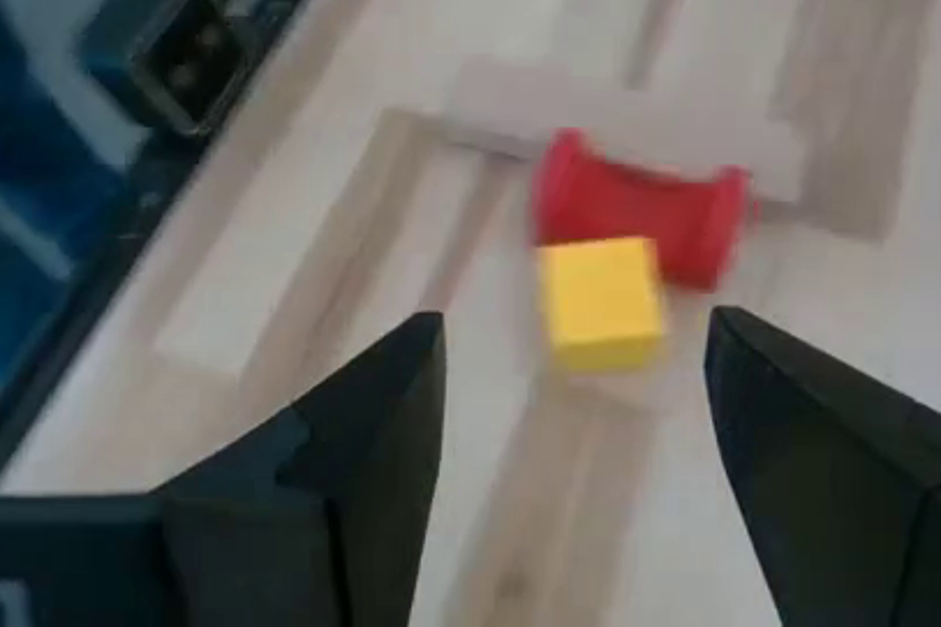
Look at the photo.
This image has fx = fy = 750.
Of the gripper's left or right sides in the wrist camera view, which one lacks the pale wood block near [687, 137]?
left
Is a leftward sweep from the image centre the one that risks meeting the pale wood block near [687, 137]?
no
